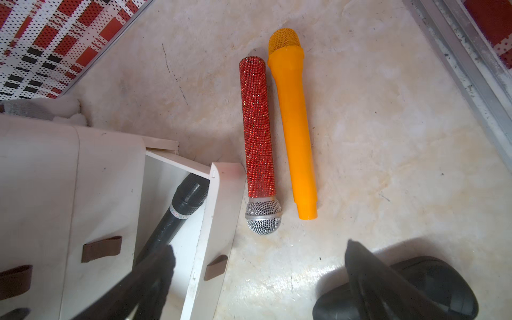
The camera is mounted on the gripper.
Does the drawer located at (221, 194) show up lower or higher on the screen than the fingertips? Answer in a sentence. In the picture, the drawer located at (221, 194) appears higher than the fingertips.
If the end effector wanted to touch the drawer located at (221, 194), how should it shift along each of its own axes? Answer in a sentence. The fingertips will meet the drawer located at (221, 194) after a gripper-frame move of 5.0 cm left, 6.1 cm down and 13.2 cm forward.
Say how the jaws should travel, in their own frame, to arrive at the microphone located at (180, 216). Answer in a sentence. Using the gripper's own axes, the move from the fingertips to the microphone located at (180, 216) is 12.5 cm left, 11.8 cm down and 15.2 cm forward.
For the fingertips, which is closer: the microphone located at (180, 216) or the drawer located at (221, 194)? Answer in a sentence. The hand is nearer to either the microphone located at (180, 216) or the drawer located at (221, 194), and that one is the drawer.
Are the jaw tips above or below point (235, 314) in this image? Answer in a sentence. In the image, the jaw tips are above point (235, 314).
